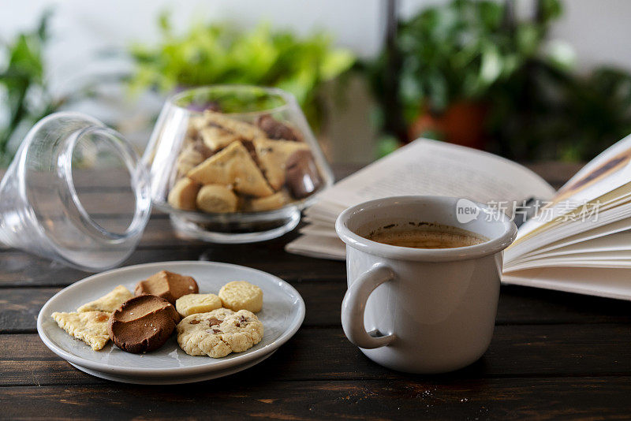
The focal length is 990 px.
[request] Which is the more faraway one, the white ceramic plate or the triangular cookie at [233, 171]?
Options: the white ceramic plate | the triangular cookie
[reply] the triangular cookie
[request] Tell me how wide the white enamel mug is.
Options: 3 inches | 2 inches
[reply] 3 inches
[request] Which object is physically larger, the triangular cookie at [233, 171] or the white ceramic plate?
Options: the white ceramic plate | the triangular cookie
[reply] the white ceramic plate
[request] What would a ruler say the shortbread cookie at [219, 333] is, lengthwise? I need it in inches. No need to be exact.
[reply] 2 inches.
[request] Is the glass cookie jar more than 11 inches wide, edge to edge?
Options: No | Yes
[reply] No
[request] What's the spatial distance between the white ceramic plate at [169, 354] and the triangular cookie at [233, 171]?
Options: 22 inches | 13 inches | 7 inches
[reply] 7 inches
